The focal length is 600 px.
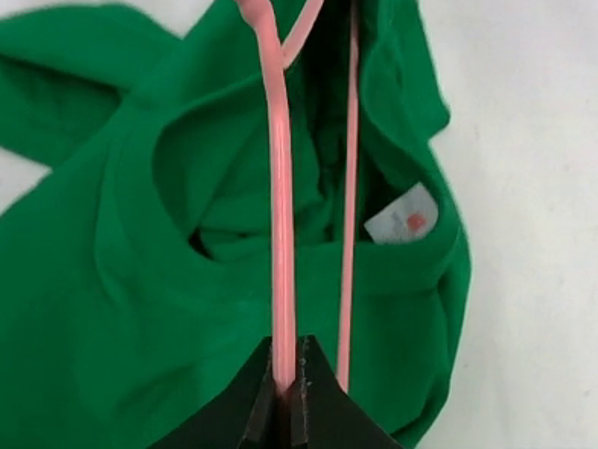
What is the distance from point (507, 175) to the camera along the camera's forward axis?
1.247ft

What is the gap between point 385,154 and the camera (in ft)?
0.90

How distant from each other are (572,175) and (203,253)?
257mm

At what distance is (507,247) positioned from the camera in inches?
14.05

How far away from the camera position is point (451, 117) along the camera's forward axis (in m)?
0.39

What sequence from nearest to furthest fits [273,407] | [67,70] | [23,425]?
[273,407] < [23,425] < [67,70]

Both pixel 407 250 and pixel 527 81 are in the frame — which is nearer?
pixel 407 250

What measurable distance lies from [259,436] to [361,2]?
225mm

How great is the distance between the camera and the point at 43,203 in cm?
26.6

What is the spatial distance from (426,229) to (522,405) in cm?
12.3

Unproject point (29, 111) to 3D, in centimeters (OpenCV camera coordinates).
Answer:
(-13.8, -5.7, 31.6)

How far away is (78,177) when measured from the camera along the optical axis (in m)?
0.27

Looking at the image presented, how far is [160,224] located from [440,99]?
0.21m

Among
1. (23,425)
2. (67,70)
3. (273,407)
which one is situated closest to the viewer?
(273,407)

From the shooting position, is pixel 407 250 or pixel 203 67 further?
pixel 203 67

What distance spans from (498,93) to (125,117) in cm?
25.2

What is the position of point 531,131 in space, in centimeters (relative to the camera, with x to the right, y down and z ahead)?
(15.5, -6.1, 40.0)

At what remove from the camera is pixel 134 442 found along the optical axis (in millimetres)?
239

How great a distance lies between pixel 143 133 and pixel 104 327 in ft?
0.28

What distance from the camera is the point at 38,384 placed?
0.24m

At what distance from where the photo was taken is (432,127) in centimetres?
37.5

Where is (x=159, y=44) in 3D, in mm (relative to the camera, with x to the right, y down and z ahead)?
(-75, -97, 335)

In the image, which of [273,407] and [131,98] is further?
[131,98]
